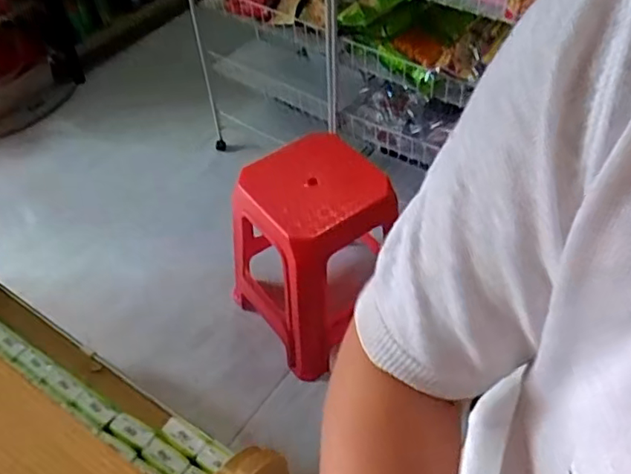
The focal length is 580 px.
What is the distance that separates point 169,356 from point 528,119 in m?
1.587

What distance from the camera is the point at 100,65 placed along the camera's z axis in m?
2.472

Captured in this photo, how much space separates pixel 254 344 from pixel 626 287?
4.479 ft

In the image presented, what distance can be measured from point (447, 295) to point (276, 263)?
1.408m

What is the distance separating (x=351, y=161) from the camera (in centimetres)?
132.5

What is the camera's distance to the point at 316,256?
124.9 cm

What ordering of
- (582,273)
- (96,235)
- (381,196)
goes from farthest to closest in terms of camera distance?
1. (96,235)
2. (381,196)
3. (582,273)

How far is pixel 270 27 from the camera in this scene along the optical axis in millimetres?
1612

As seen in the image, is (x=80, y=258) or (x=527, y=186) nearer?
(x=527, y=186)

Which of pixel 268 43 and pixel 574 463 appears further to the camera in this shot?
pixel 268 43

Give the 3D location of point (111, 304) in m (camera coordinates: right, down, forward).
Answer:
(-0.567, 0.188, 1.611)

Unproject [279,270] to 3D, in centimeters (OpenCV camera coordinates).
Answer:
(-10.7, 9.8, 170.4)

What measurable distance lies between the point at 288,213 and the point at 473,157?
980 mm

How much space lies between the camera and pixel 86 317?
1.602m

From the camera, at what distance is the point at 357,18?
142.5 centimetres

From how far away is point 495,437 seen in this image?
417mm

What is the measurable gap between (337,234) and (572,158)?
41.09 inches

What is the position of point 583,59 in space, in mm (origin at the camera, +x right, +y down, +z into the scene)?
(92, -61, 202)

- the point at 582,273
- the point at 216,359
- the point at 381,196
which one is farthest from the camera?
the point at 216,359

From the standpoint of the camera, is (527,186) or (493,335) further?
(493,335)

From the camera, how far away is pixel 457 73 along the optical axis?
130.4cm

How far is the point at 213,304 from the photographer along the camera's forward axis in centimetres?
167.2

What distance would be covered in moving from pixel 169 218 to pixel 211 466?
133.8 cm
